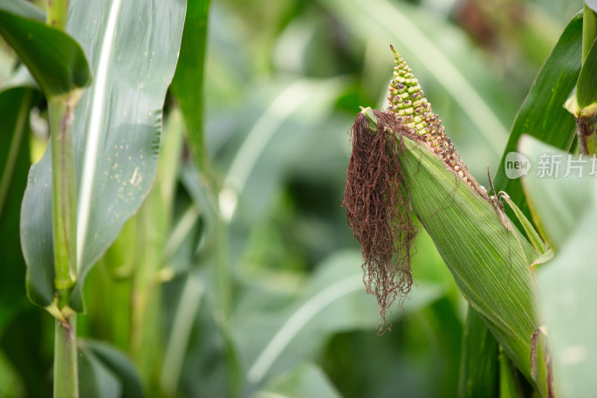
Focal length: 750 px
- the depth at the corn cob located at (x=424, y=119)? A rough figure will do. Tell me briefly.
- Roughly 17 in.
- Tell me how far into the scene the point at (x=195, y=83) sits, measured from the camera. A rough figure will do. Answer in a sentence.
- It's roughly 21 in from the lens.
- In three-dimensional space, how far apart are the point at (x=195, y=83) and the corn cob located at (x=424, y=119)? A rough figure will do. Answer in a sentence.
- It's about 8 in.
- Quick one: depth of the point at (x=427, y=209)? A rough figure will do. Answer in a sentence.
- It's roughly 16 in from the lens.
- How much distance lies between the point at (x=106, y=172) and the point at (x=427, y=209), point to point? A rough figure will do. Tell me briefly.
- Best guess: 8 in.
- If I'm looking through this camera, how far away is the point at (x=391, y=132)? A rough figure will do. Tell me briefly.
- Maybe 16 in.
